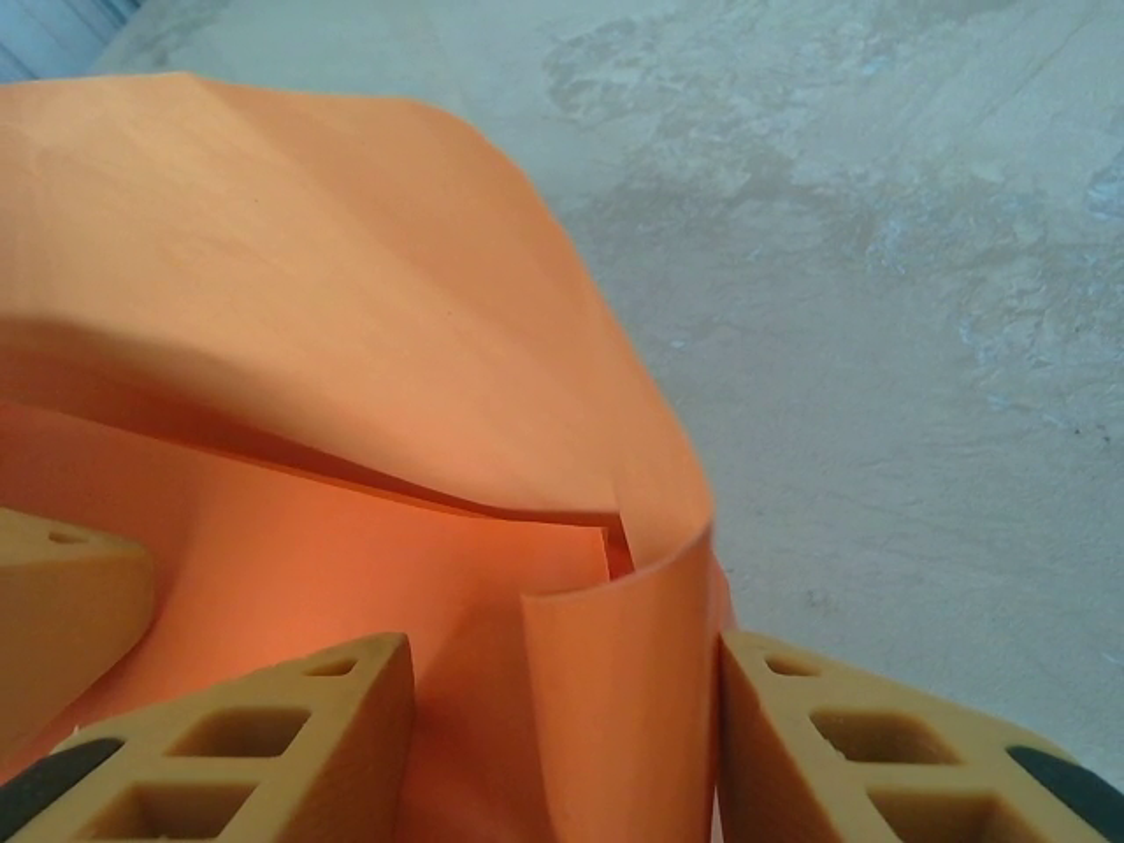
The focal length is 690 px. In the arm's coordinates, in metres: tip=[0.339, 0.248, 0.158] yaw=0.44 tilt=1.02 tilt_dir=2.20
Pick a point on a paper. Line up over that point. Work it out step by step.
Paper: pixel (369, 360)
Spot straight below the gripper: (699, 749)
Error right in the picture: about -0.021 m
Error up in the picture: about 0.038 m
Picture right, in the arm's axes = (cos(yaw), sin(yaw)) = (cos(0.44), sin(0.44)) = (0.905, 0.426)
Picture up, in the arm's axes = (-sin(yaw), cos(yaw)) = (-0.426, 0.905)
Move = error right * picture right + error up * picture up = -0.021 * (0.905, 0.426) + 0.038 * (-0.426, 0.905) = (-0.035, 0.025) m
Target = tip + move = (0.339, 0.248) + (-0.035, 0.025) = (0.304, 0.273) m
Distance to move = sqrt((-0.035)^2 + 0.025^2) = 0.043 m
Lined up before moving (within 0.02 m)? 0.043 >= 0.02, so no
